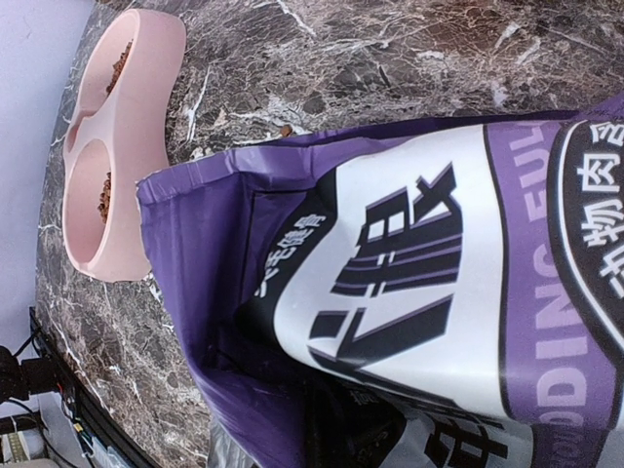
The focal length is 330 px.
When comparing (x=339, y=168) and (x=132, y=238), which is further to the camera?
(x=132, y=238)

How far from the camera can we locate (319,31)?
20.5cm

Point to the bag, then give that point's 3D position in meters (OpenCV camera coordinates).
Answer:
[439, 274], at (0.026, 0.008, 0.059)

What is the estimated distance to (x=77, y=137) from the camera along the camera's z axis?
29.9 centimetres

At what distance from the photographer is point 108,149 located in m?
0.250

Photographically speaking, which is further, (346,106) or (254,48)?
(254,48)

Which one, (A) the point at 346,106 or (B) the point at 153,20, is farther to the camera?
(B) the point at 153,20

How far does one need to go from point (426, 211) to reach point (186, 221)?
0.072 m

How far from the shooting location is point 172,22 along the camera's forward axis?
278 mm

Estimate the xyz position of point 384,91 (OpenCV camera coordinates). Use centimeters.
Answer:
(4.8, -8.4, 18.1)

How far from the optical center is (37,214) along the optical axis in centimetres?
53.3

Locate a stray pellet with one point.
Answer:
(285, 130)

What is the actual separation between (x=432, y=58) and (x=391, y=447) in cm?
19.1

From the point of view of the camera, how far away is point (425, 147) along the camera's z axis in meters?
0.074

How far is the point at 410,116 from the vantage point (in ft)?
0.565

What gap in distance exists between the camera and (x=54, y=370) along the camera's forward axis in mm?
423

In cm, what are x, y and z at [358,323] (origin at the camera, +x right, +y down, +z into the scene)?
(1.1, 1.8, 6.4)

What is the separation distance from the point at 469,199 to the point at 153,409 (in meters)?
0.346

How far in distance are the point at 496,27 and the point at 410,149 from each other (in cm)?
14.6
